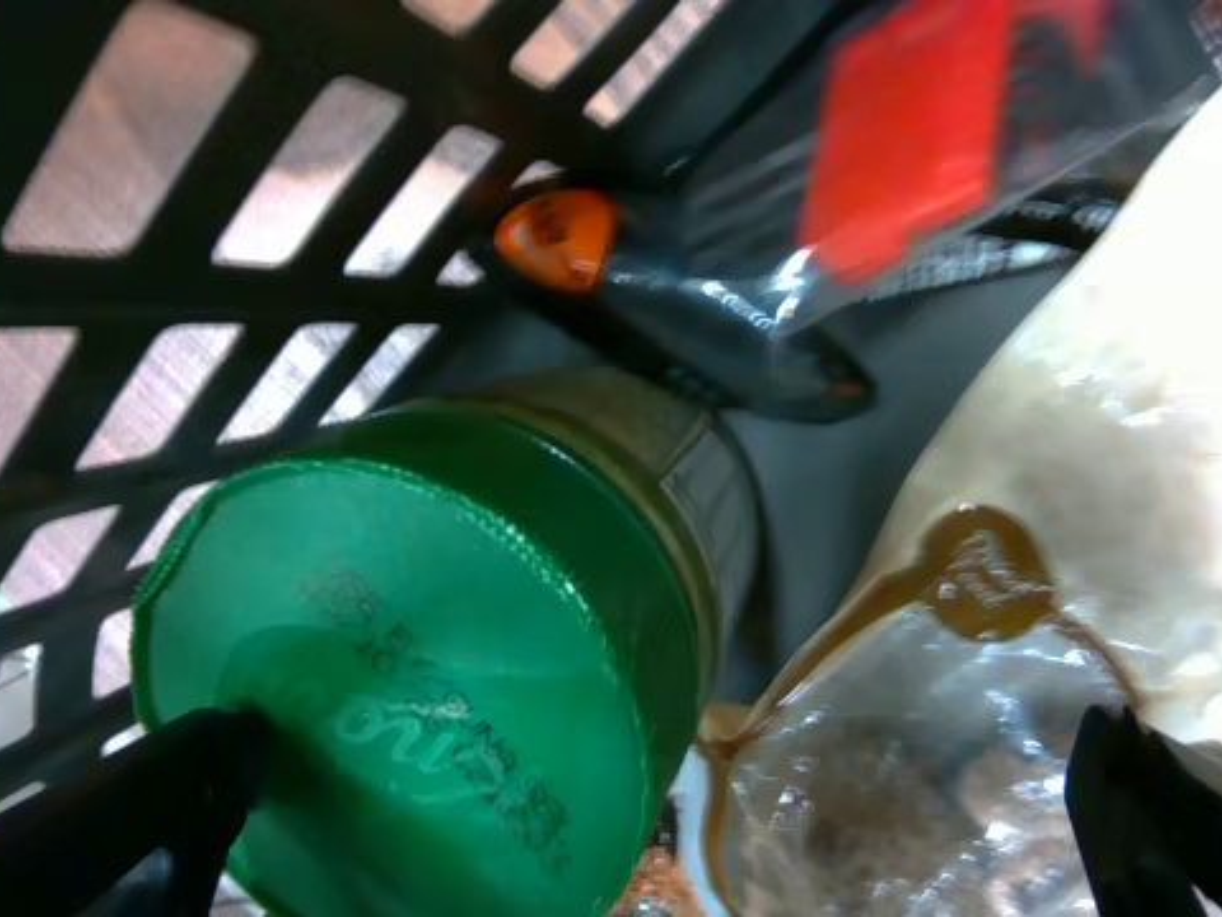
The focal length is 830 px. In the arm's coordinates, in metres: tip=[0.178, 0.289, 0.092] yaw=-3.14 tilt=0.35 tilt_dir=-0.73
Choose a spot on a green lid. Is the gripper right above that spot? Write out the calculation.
Green lid: at (411, 589)
Going straight down, the gripper lands at: (650, 753)
Error right in the picture ≈ -0.023 m
Error up in the picture ≈ 0.022 m
Picture right, in the arm's axes = (cos(yaw), sin(yaw)) = (cos(-3.14), sin(-3.14)) = (-1.000, -0.002)
Picture up, in the arm's axes = (-sin(yaw), cos(yaw)) = (0.002, -1.000)
Move = error right · picture right + error up · picture up = -0.023 · (-1.000, -0.002) + 0.022 · (0.002, -1.000) = (0.023, -0.022) m
New position = tip + move = (0.178, 0.289) + (0.023, -0.022) = (0.201, 0.267) m
Distance to move = √(0.023² + (-0.022)²) = 0.032 m
Lined up (within 0.02 m)? 0.032 ≥ 0.02, so no
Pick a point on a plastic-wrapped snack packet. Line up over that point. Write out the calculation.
Plastic-wrapped snack packet: at (1174, 543)
Going straight down, the gripper lands at: (650, 753)
Error right in the picture ≈ 0.067 m
Error up in the picture ≈ 0.015 m
Picture right, in the arm's axes = (cos(yaw), sin(yaw)) = (cos(-3.14), sin(-3.14)) = (-1.000, -0.002)
Picture up, in the arm's axes = (-sin(yaw), cos(yaw)) = (0.002, -1.000)
Move = error right · picture right + error up · picture up = 0.067 · (-1.000, -0.002) + 0.015 · (0.002, -1.000) = (-0.067, -0.015) m
New position = tip + move = (0.178, 0.289) + (-0.067, -0.015) = (0.111, 0.274) m
Distance to move = √((-0.067)² + (-0.015)²) = 0.069 m
Lined up to begin with (within 0.02 m)? 0.069 ≥ 0.02, so no
